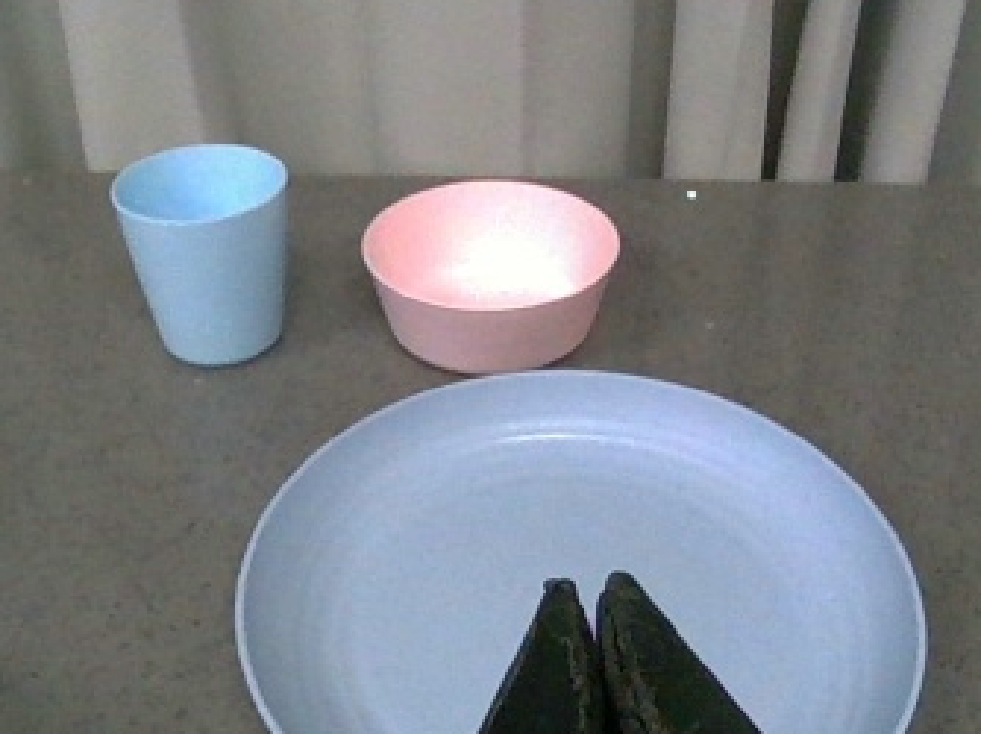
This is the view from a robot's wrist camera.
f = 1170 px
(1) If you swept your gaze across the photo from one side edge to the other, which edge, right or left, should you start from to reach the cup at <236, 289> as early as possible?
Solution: left
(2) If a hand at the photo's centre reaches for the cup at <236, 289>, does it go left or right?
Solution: left
